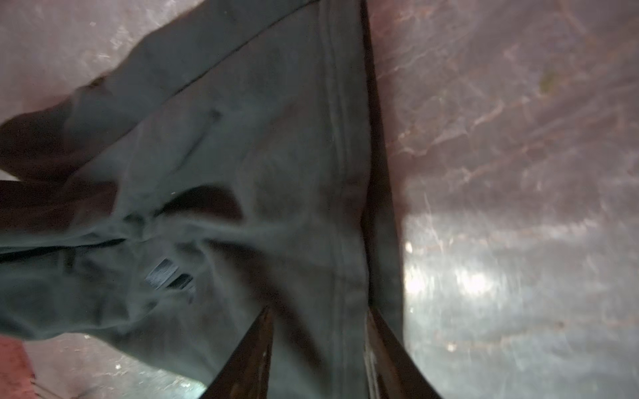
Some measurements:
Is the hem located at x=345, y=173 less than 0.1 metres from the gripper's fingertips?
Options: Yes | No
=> Yes
